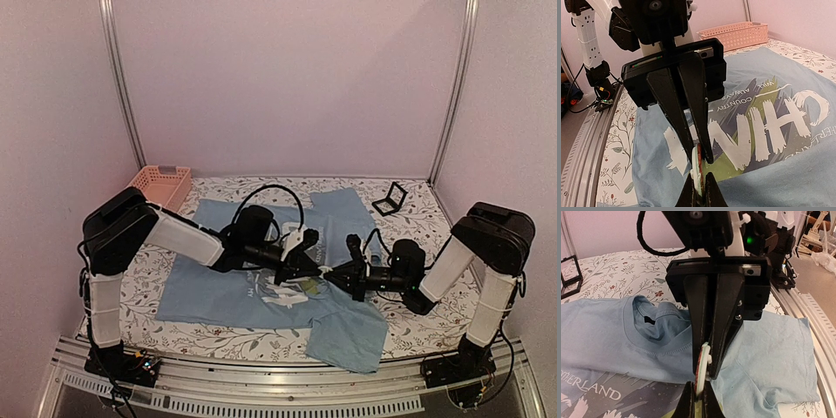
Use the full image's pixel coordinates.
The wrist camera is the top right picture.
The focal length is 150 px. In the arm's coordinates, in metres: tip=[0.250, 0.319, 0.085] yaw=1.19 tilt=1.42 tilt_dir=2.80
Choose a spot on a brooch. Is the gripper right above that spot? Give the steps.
Brooch: pixel (697, 166)
Spot straight below the gripper: (701, 178)
Gap right in the picture ~ 0.001 m
Gap up in the picture ~ -0.001 m
Picture right, in the arm's axes = (cos(yaw), sin(yaw)) = (cos(1.19), sin(1.19)) = (0.372, 0.928)
Picture up, in the arm's axes = (-sin(yaw), cos(yaw)) = (-0.928, 0.372)
Move = gap right * picture right + gap up * picture up = 0.001 * (0.372, 0.928) + (-0.001) * (-0.928, 0.372) = (0.001, 0.001) m
New position = tip + move = (0.250, 0.319) + (0.001, 0.001) = (0.251, 0.320) m
Distance to move = sqrt(0.001**2 + 0.001**2) = 0.001 m
Lined up (within 0.02 m)? 0.001 < 0.02, so yes
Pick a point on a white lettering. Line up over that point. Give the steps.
White lettering: pixel (754, 129)
Spot straight below the gripper: (701, 178)
Gap right in the picture ~ 0.068 m
Gap up in the picture ~ 0.107 m
Picture right, in the arm's axes = (cos(yaw), sin(yaw)) = (cos(1.19), sin(1.19)) = (0.372, 0.928)
Picture up, in the arm's axes = (-sin(yaw), cos(yaw)) = (-0.928, 0.372)
Move = gap right * picture right + gap up * picture up = 0.068 * (0.372, 0.928) + 0.107 * (-0.928, 0.372) = (-0.074, 0.103) m
New position = tip + move = (0.250, 0.319) + (-0.074, 0.103) = (0.176, 0.422) m
Distance to move = sqrt((-0.074)**2 + 0.103**2) = 0.127 m
Lined up to begin with (within 0.02 m)? 0.127 >= 0.02, so no
